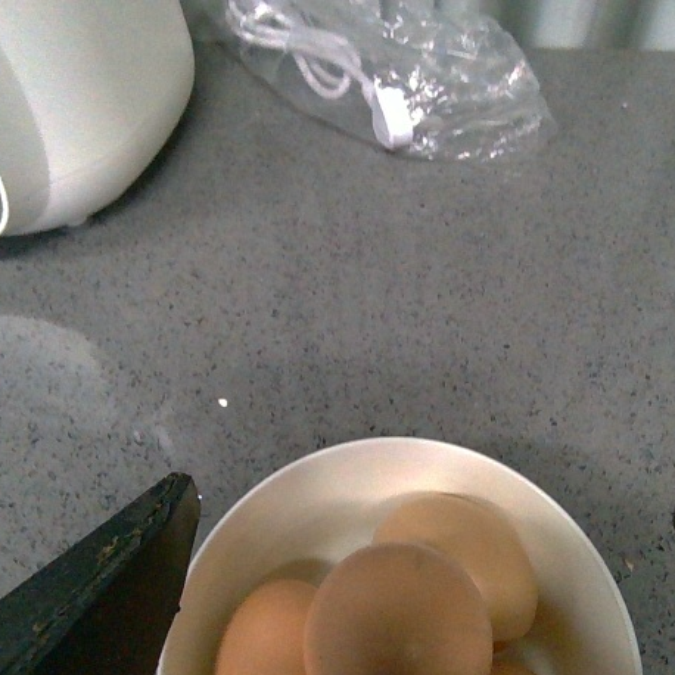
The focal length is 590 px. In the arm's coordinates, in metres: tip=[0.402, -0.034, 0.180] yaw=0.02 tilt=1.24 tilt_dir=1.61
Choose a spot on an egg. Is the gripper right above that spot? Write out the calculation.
Egg: at (400, 637)
Going straight down, the gripper lands at: (424, 559)
Gap right in the picture ~ -0.005 m
Gap up in the picture ~ -0.015 m
Picture right, in the arm's axes = (cos(yaw), sin(yaw)) = (cos(0.02), sin(0.02)) = (1.000, 0.020)
Picture up, in the arm's axes = (-sin(yaw), cos(yaw)) = (-0.020, 1.000)
Move = gap right * picture right + gap up * picture up = -0.005 * (1.000, 0.020) + (-0.015) * (-0.020, 1.000) = (-0.005, -0.015) m
Goal = tip + move = (0.402, -0.034) + (-0.005, -0.015) = (0.397, -0.049) m
Length of the move = sqrt((-0.005)**2 + (-0.015)**2) = 0.016 m
Lined up (within 0.02 m)? 0.016 < 0.02, so yes
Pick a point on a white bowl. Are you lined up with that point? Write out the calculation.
White bowl: at (317, 509)
Going straight down, the gripper lands at: (424, 559)
Gap right in the picture ~ -0.030 m
Gap up in the picture ~ 0.035 m
Picture right, in the arm's axes = (cos(yaw), sin(yaw)) = (cos(0.02), sin(0.02)) = (1.000, 0.020)
Picture up, in the arm's axes = (-sin(yaw), cos(yaw)) = (-0.020, 1.000)
Move = gap right * picture right + gap up * picture up = -0.030 * (1.000, 0.020) + 0.035 * (-0.020, 1.000) = (-0.031, 0.034) m
Goal = tip + move = (0.402, -0.034) + (-0.031, 0.034) = (0.371, 0.000) m
Length of the move = sqrt((-0.031)**2 + 0.034**2) = 0.046 m
Lined up (within 0.02 m)? 0.046 >= 0.02, so no
